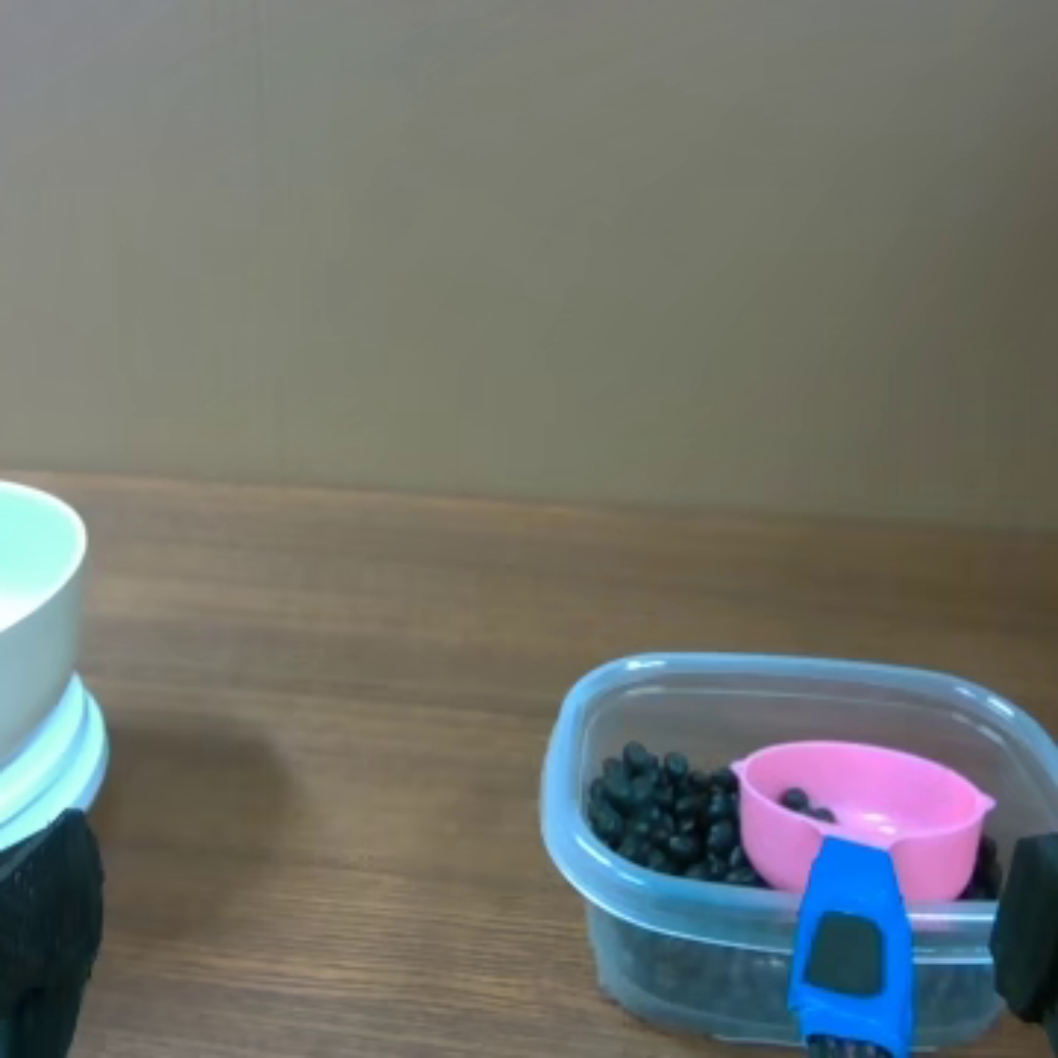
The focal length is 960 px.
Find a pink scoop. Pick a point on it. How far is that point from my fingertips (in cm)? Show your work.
Where the fingertips would meet: pixel (564, 877), depth ≈ 9.5 cm
Pink scoop: pixel (906, 806), depth ≈ 32.0 cm
Ahead = object depth − fingertip depth = 32.0 − 9.5 = 22.5 cm
Right of the fingertips ≈ 11.5 cm
Down from the fingertips ≈ 5.9 cm
Total distance = √(ahead² + right² + down²) = √(22.5² + 11.5² + 5.9²) = 25.9 cm
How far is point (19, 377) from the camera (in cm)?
63.3
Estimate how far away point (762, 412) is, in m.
0.612
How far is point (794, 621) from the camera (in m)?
0.512
